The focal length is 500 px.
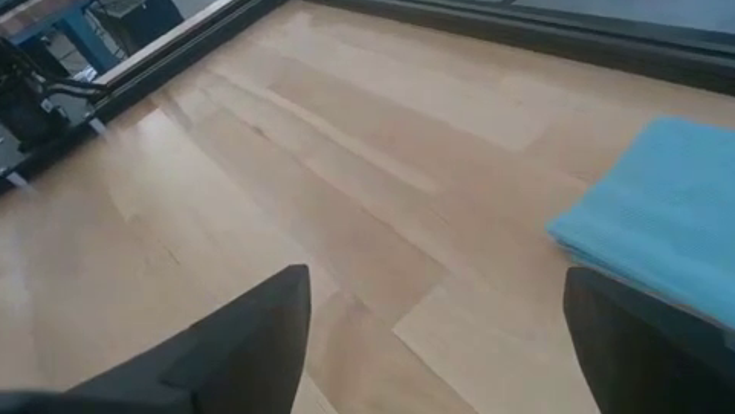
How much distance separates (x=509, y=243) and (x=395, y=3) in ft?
1.139

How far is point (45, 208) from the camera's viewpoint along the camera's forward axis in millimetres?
528

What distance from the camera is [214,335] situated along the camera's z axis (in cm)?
7.5

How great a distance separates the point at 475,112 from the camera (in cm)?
36.4

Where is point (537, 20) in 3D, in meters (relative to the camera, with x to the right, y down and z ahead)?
(0.136, -0.149, 0.390)

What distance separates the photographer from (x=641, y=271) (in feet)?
0.700

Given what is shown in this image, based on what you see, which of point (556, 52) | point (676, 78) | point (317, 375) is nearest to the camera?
point (317, 375)

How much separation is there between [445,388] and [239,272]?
171mm

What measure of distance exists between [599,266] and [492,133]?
0.442 feet

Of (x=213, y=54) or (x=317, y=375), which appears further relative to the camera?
(x=213, y=54)

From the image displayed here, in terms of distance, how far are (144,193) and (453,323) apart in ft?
1.112

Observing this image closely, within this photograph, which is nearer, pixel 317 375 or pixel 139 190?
pixel 317 375

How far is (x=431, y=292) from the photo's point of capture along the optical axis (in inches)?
10.53

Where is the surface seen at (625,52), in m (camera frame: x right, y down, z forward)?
(0.175, -0.105, 0.327)

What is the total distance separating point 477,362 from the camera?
9.03 inches

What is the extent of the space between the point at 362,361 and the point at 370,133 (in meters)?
0.197

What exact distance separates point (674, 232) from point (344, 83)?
0.326 metres

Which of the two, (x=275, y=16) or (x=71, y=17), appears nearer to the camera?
(x=275, y=16)

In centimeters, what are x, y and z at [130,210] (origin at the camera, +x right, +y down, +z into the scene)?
(-21.0, 0.3, 45.6)

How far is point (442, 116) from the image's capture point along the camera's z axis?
1.236ft

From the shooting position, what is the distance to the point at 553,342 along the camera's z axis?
0.221 meters

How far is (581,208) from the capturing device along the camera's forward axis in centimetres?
25.6

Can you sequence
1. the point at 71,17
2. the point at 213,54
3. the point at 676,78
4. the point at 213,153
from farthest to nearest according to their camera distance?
the point at 71,17 → the point at 213,54 → the point at 213,153 → the point at 676,78
